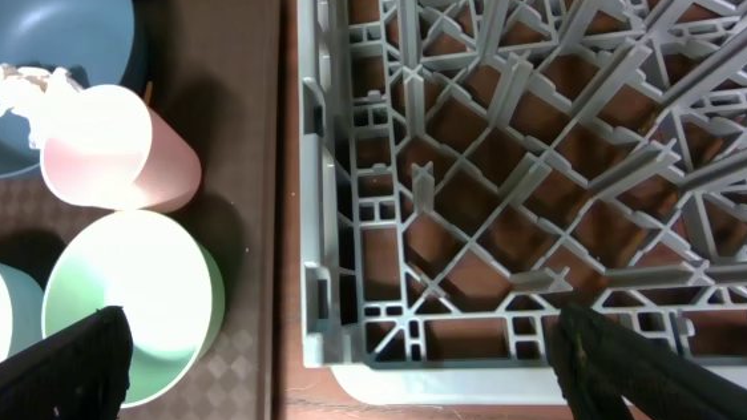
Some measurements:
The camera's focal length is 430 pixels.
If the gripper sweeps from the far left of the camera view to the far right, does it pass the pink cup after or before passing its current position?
Before
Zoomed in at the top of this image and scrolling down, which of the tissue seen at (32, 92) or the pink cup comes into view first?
The tissue
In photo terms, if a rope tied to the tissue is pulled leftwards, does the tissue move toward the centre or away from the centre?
Away from the centre
